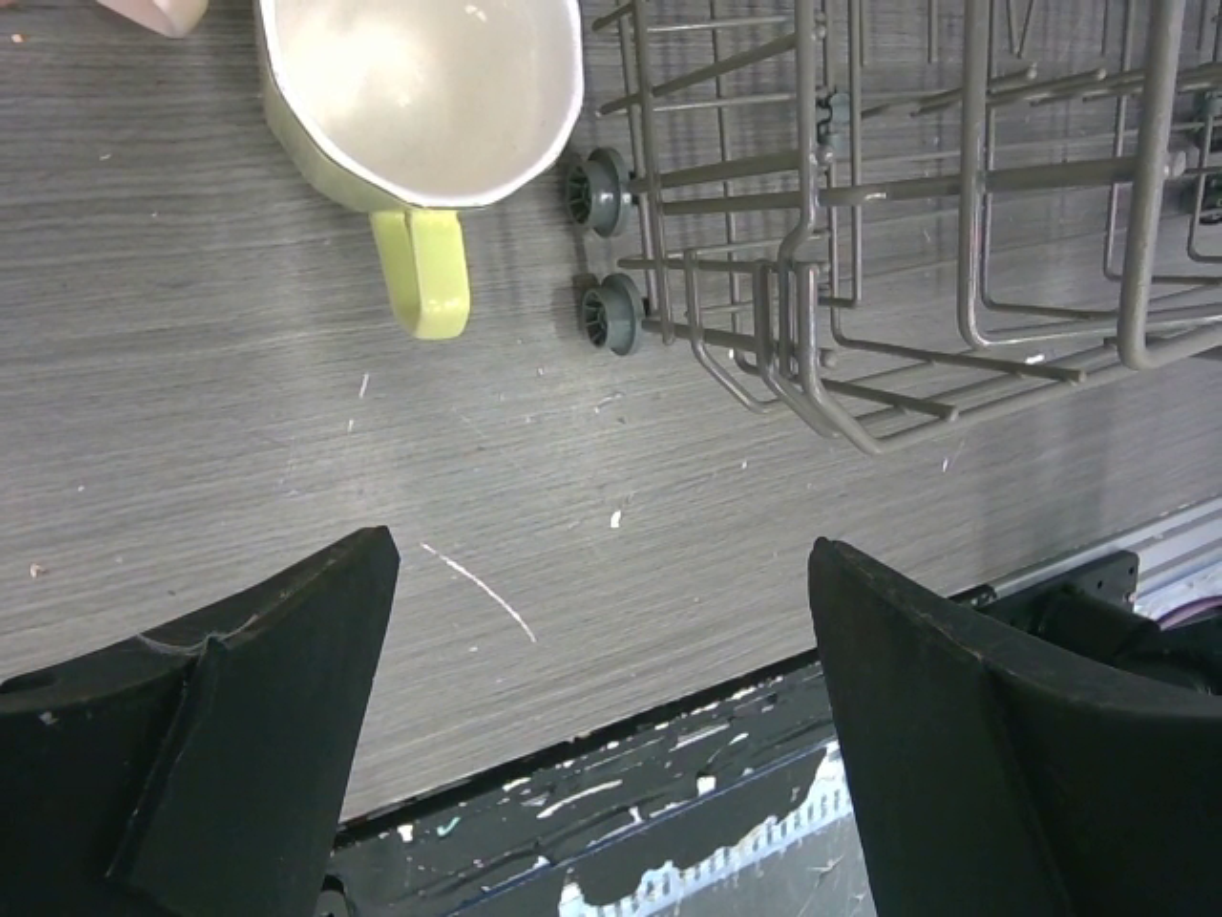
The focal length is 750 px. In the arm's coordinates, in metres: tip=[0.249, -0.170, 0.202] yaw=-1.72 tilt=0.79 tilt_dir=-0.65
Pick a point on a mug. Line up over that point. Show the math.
Mug: pixel (417, 109)
Spot straight below the gripper: (404, 416)
Gap right in the picture: about 0.005 m
Gap up in the picture: about 0.120 m
Picture right, in the arm's axes = (cos(yaw), sin(yaw)) = (cos(-1.72), sin(-1.72)) = (-0.149, -0.989)
Picture up, in the arm's axes = (-sin(yaw), cos(yaw)) = (0.989, -0.149)
Move = gap right * picture right + gap up * picture up = 0.005 * (-0.149, -0.989) + 0.120 * (0.989, -0.149) = (0.118, -0.023) m
Target = tip + move = (0.249, -0.170) + (0.118, -0.023) = (0.367, -0.193) m
Distance to move = sqrt(0.118^2 + (-0.023)^2) = 0.120 m
Lined up before moving (within 0.02 m)? 0.120 >= 0.02, so no
